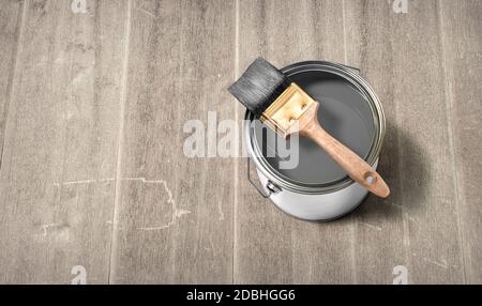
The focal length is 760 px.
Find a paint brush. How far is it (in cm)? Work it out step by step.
Location: (299, 118)
Opposite edges: (243, 73), (389, 193)
Apparent size = √((389 − 243)² + (193 − 73)²) = 189 px
True size ≈ 22.7 cm
Distance from the camera = focal length × true size ÷ apparent size = 760 × 22.7 ÷ 189 = 91.3 cm
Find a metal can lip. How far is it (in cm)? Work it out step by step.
Location: (374, 144)
Opposite edges: (274, 183), (365, 81)
Apparent size = √((365 − 274)² + (183 − 81)²) = 137 px
True size ≈ 16.7 cm
Distance from the camera = focal length × true size ÷ apparent size = 760 × 16.7 ÷ 137 = 92.6 cm
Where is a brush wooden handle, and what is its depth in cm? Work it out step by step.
Location: (342, 154)
Opposite edges: (302, 116), (387, 196)
Apparent size = √((387 − 302)² + (196 − 116)²) = 117 px
True size ≈ 13.5 cm
Distance from the camera = focal length × true size ÷ apparent size = 760 × 13.5 ÷ 117 = 87.7 cm
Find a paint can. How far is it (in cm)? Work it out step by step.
Location: (313, 163)
Opposite edges: (289, 214), (355, 69)
Apparent size = √((355 − 289)² + (214 − 69)²) = 159 px
True size ≈ 20.1 cm
Distance from the camera = focal length × true size ÷ apparent size = 760 × 20.1 ÷ 159 = 96.1 cm
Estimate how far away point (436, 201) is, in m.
1.073
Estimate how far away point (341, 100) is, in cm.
96.9
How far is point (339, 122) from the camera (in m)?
0.965
